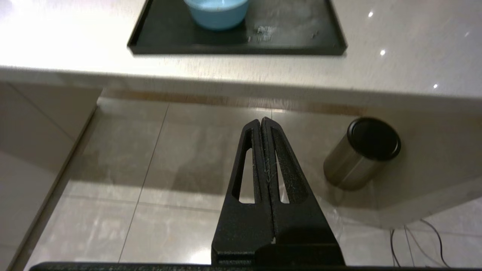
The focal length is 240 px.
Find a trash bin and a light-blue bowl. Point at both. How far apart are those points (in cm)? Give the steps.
Trash bin: pixel (369, 146), depth ≈ 93.2 cm
Light-blue bowl: pixel (218, 14), depth ≈ 40.8 cm
Offset across the image ≈ 58.1 cm
Depth offset = 93.2 - 40.8 = 52.4 cm
Straight-line distance = √(offset across the image² + depth offset²) = √(58.1² + 52.4²) = 78.2 cm
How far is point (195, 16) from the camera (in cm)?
43.1
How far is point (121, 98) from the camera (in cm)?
147.6
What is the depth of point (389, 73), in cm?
39.6
